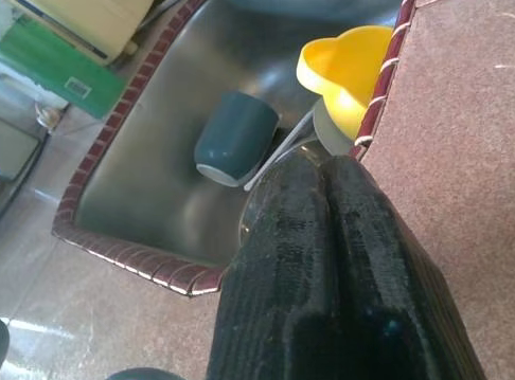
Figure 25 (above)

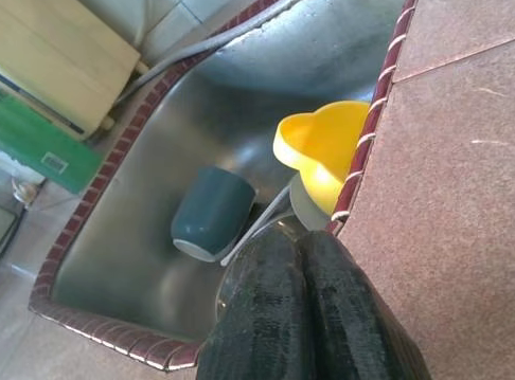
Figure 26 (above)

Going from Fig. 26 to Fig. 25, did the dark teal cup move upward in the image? yes
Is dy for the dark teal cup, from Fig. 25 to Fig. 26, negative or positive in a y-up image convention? negative
